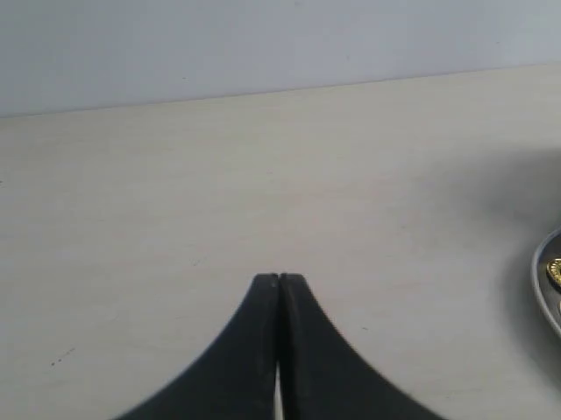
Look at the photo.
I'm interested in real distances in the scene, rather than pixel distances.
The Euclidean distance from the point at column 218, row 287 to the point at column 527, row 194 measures 31.7 cm.
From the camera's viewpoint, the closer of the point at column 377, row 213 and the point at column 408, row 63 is the point at column 377, row 213.
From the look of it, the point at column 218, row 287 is 34.8 cm from the camera.
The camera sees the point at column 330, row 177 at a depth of 47.2 cm.
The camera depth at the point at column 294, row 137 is 54.8 cm.
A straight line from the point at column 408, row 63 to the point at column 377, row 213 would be 36.9 cm long.
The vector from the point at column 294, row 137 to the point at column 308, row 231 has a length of 18.3 cm.
